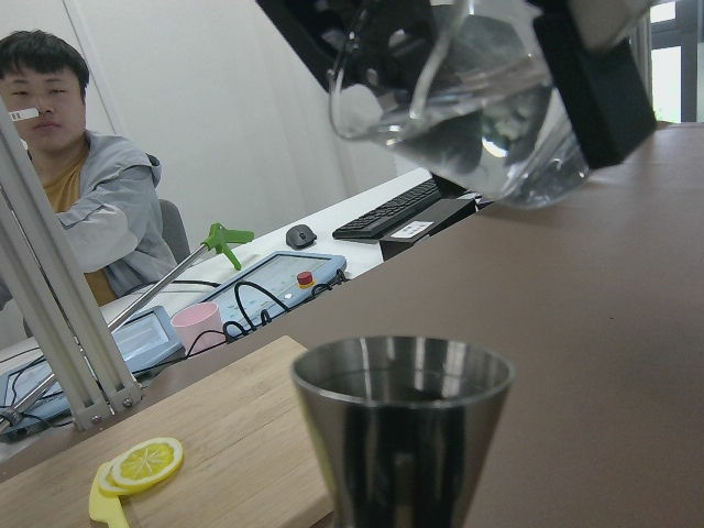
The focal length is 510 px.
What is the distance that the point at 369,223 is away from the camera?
1.19 metres

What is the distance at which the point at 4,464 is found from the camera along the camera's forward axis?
0.51m

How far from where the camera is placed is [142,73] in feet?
7.42

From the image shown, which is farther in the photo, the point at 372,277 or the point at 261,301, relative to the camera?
the point at 261,301

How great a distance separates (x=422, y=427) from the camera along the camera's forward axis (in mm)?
104

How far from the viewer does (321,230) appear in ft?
4.33

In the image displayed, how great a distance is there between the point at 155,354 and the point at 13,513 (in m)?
0.41

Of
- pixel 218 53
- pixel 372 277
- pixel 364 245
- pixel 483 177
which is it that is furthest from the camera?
pixel 218 53

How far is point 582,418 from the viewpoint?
0.39m

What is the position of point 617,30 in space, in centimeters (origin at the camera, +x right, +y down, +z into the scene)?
(5.2, -4.6, 9.9)

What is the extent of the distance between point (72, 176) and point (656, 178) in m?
1.24

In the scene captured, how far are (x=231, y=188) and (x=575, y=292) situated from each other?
7.376 feet

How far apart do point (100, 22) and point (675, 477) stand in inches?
97.90

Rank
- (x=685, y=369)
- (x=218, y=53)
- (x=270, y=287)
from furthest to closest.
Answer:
1. (x=218, y=53)
2. (x=270, y=287)
3. (x=685, y=369)

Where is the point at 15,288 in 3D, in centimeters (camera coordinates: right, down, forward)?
(-31.2, 2.0, 47.3)

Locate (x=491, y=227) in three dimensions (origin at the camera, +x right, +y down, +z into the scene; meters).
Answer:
(0.214, -0.062, 0.792)

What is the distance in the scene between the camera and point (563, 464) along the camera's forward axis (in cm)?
35.8

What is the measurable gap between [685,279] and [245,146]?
7.675 feet

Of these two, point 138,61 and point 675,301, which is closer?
point 675,301

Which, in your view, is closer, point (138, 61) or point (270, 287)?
point (270, 287)

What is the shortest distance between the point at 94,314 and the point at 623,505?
0.48m

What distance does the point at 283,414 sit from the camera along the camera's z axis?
0.46 m

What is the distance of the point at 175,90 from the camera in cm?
235.6
